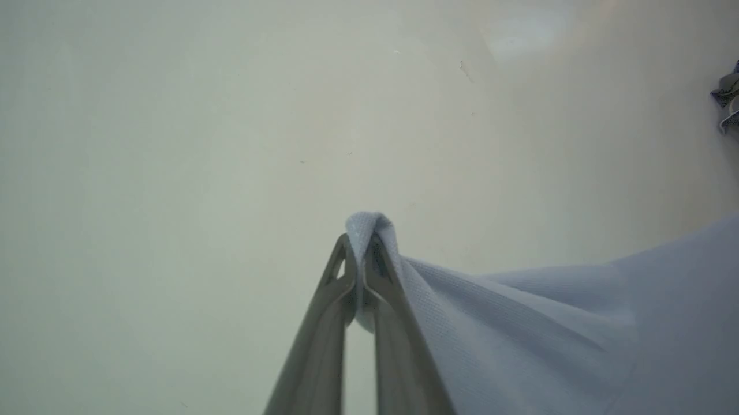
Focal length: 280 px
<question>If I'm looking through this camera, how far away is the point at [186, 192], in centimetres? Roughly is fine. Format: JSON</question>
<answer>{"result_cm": 39}</answer>
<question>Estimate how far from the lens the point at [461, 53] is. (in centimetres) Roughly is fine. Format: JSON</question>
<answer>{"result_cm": 58}</answer>
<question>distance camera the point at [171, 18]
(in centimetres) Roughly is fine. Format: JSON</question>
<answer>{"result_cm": 43}</answer>
